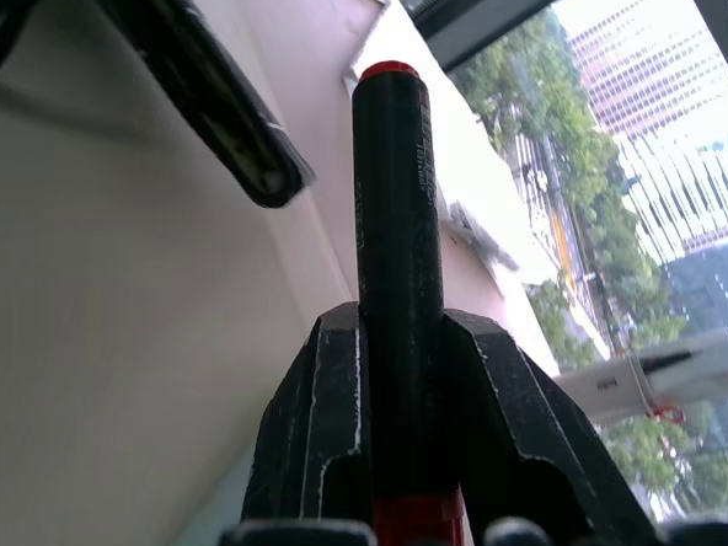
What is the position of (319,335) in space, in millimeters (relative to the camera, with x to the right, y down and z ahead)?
(-7, 10, 80)

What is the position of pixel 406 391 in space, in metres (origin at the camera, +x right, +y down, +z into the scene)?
(0.007, 0.020, 0.081)

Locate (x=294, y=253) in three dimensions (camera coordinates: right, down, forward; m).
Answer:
(-0.035, -0.010, 0.248)

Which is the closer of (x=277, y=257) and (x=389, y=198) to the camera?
(x=389, y=198)

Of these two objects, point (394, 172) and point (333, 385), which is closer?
point (333, 385)

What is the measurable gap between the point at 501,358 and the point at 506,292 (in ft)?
1.624

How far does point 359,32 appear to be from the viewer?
1.664 feet

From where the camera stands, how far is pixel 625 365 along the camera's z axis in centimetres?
46.6

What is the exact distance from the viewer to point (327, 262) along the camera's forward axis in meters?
0.272

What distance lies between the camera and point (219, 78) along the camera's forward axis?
15.4 cm

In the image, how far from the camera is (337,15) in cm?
47.1

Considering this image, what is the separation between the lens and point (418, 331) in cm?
8.5

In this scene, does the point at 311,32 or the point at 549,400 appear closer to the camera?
the point at 549,400

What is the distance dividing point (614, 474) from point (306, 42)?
39.3 centimetres

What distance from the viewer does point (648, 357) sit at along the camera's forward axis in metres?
0.470

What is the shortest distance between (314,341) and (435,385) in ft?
0.073

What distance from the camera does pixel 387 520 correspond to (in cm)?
7.9

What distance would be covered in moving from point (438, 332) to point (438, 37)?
0.985 m

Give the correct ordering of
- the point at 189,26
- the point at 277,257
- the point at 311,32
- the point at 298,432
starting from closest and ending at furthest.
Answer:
the point at 298,432
the point at 189,26
the point at 277,257
the point at 311,32

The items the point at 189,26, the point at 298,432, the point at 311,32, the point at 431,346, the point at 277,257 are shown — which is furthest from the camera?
the point at 311,32

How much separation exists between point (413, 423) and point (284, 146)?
0.368 ft

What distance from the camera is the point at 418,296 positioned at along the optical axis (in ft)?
0.285

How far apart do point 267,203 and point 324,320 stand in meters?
0.098
